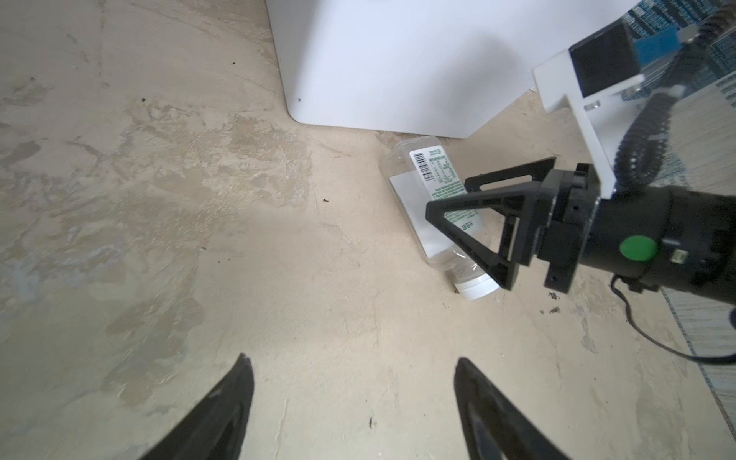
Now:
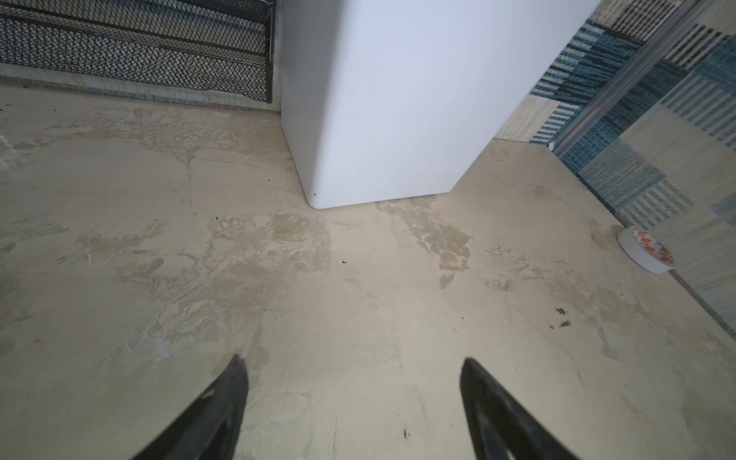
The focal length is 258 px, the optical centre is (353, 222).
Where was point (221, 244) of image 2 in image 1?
[145, 141]
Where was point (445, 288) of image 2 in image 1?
[442, 254]
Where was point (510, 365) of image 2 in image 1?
[495, 350]
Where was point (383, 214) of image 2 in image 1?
[384, 148]
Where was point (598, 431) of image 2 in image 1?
[564, 423]
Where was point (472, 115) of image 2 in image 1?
[541, 25]
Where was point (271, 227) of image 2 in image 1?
[229, 132]
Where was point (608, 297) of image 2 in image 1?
[597, 287]
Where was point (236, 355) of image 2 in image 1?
[151, 308]
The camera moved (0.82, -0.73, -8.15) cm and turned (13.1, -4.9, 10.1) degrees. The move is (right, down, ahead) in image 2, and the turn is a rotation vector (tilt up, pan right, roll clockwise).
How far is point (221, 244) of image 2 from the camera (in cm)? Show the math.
In image 1: (145, 141)
Lens distortion: small
Without the rotation = (145, 141) rotated by (-13.1, 4.9, -10.1) degrees = (179, 237)
Disparity in x = 179 - 221 = -42 px
Pixels from centre = 179 - 353 = -174 px
Depth = (focal length * move right - pixels from centre * move ahead) / disparity = (258 * 0.82 - (-174) * (-8.15)) / (-42) = (211.56 - 1418.1) / (-42) = -1206.54 / (-42) = 28.7 cm
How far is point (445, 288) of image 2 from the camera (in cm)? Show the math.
In image 1: (442, 254)
Lens distortion: small
Without the rotation = (442, 254) rotated by (-13.1, 4.9, -10.1) degrees = (483, 299)
Disparity in x = 483 - 445 = 38 px
Pixels from centre = 483 - 353 = 130 px
Depth = (focal length * move right - pixels from centre * move ahead) / disparity = (258 * 0.82 - 130 * (-8.15)) / 38 = (211.56 - (-1059.5)) / 38 = 1271.06 / 38 = 33.4 cm
